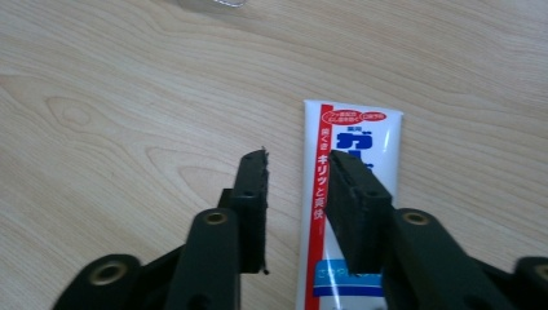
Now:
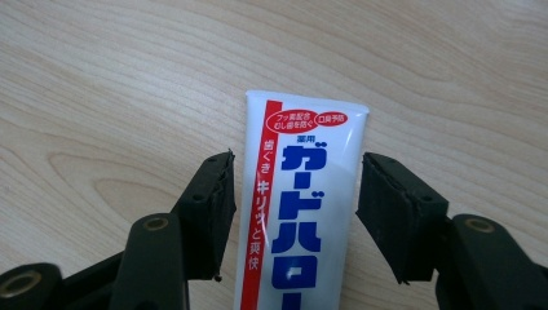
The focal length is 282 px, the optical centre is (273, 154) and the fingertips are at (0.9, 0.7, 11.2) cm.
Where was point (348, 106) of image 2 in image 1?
[385, 110]
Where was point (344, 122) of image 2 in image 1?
[384, 118]
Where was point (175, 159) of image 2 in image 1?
[244, 151]
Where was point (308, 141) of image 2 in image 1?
[356, 130]
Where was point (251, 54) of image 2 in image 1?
[306, 78]
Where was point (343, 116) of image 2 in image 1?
[382, 115]
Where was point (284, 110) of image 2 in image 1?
[335, 110]
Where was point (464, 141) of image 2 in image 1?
[489, 137]
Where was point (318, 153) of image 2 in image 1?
[365, 138]
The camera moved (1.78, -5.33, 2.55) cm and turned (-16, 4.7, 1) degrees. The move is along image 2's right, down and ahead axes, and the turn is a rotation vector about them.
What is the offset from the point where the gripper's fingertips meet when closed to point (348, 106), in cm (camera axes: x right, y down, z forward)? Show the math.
Same point in image 1: (385, 110)
Lens distortion: small
With the camera's turn undone = (385, 110) rotated by (16, -4.7, -1) degrees = (366, 24)
Shift in y = 24 - 106 = -82 px
Pixels from centre = 24 - 154 = -130 px
Depth = (focal length * move down - pixels from centre * move ahead) / shift = (282 * (-5.33) - (-130) * 2.55) / (-82) = (-1503.06 - (-331.5)) / (-82) = -1171.56 / (-82) = 14.3 cm
Right of the camera = (x - centre x) * depth / focal length = (348 - 273) * 14.3 / 282 = 3.8 cm
Down from the camera = (y - centre y) * depth / focal length = (106 - 154) * 14.3 / 282 = -2.4 cm
From the fingertips = (right, down, depth) - fingertips = (3.8, -2.4, 14.3) - (0.9, 0.7, 11.2) = (2.9, -3.1, 3.1) cm
If I closed now, would that point be between the fingertips? no
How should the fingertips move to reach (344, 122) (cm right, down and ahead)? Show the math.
Same point in image 1: (384, 118)
Lens distortion: small
With the camera's turn undone = (384, 118) rotated by (16, -4.7, -1) degrees = (364, 33)
Shift in y = 33 - 122 = -89 px
Pixels from centre = 33 - 154 = -121 px
Depth = (focal length * move down - pixels from centre * move ahead) / shift = (282 * (-5.33) - (-121) * 2.55) / (-89) = (-1503.06 - (-308.55)) / (-89) = -1194.51 / (-89) = 13.4 cm
Right of the camera = (x - centre x) * depth / focal length = (344 - 273) * 13.4 / 282 = 3.4 cm
Down from the camera = (y - centre y) * depth / focal length = (122 - 154) * 13.4 / 282 = -1.5 cm
From the fingertips = (right, down, depth) - fingertips = (3.4, -1.5, 13.4) - (0.9, 0.7, 11.2) = (2.5, -2.2, 2.2) cm
If I closed now, would that point be between the fingertips? no
